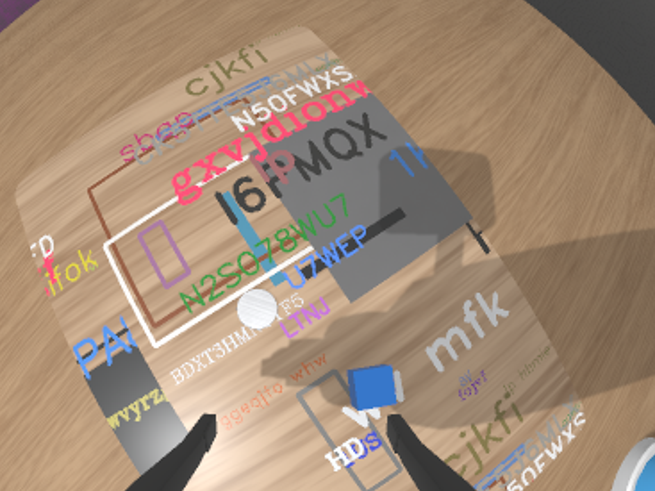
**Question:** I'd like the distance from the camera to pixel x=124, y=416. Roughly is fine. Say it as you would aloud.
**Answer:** twenty centimetres

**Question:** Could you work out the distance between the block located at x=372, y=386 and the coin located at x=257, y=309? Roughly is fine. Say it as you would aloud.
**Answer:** eight centimetres

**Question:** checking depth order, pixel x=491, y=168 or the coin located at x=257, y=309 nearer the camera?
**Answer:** the coin located at x=257, y=309

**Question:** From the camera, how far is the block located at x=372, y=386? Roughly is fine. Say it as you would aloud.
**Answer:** twenty centimetres

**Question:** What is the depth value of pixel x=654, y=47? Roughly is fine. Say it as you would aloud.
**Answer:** one hundred forty-seven centimetres

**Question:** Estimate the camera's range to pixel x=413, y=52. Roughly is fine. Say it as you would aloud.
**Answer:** thirty-one centimetres

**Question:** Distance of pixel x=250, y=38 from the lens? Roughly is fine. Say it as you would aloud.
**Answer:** twenty-nine centimetres

